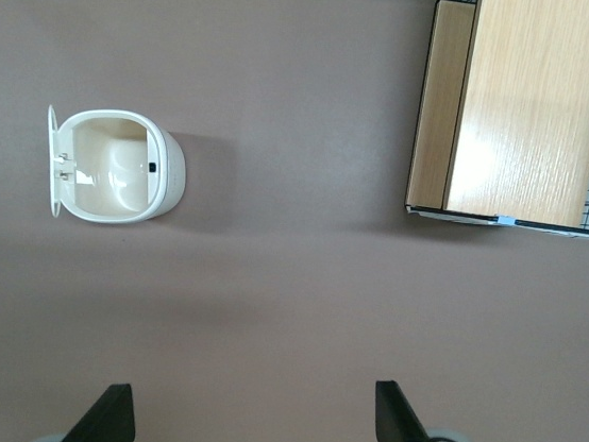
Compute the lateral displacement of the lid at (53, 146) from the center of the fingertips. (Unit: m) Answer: left by 0.245 meters
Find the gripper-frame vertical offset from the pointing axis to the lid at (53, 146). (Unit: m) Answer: up by 0.115 meters
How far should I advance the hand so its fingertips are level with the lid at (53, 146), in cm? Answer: 30.7 centimeters
